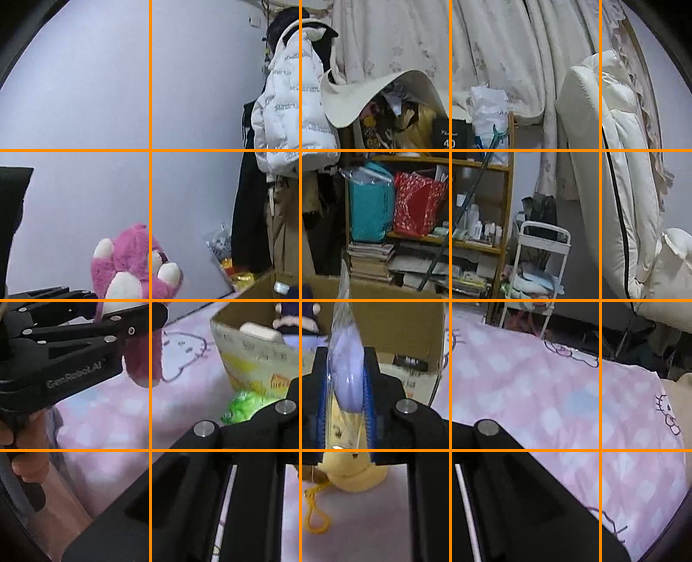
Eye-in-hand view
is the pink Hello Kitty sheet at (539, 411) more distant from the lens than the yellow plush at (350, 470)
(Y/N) Y
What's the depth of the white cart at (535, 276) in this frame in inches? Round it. 32
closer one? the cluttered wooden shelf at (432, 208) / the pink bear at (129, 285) pink bear
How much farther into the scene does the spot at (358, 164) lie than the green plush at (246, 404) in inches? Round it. 31
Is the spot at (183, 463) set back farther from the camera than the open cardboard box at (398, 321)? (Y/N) N
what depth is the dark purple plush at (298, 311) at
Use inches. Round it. 14
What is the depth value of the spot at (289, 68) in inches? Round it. 31
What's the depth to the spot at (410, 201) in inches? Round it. 40
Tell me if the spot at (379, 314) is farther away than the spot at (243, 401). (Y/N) Y
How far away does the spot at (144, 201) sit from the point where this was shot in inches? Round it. 34
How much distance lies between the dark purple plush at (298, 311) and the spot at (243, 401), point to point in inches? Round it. 6
